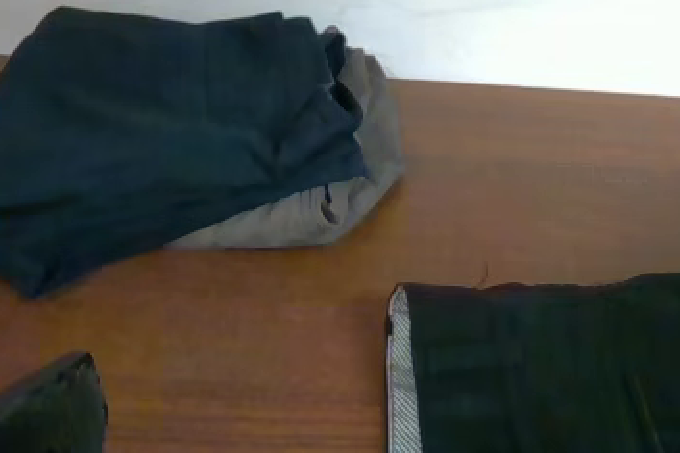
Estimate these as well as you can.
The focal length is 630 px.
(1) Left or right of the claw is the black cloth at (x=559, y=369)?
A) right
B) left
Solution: A) right
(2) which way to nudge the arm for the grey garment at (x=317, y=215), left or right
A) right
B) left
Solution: B) left
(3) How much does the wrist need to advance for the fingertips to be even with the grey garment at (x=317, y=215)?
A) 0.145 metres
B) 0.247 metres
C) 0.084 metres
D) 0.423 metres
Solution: B) 0.247 metres
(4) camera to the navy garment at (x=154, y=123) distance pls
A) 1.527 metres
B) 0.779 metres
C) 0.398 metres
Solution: C) 0.398 metres
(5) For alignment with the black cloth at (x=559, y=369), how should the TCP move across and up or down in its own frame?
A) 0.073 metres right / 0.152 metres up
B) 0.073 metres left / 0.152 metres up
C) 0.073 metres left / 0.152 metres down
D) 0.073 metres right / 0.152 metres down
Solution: D) 0.073 metres right / 0.152 metres down
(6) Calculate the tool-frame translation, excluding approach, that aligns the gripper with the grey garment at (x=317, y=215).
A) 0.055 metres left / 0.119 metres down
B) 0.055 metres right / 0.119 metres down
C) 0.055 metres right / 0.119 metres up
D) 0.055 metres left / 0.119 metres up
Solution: A) 0.055 metres left / 0.119 metres down
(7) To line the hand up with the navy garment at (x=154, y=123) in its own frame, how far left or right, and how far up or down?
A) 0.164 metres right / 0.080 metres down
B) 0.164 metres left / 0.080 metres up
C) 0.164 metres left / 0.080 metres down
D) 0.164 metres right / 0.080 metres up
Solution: C) 0.164 metres left / 0.080 metres down
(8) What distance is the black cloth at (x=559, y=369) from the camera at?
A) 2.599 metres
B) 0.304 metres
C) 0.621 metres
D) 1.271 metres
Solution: B) 0.304 metres
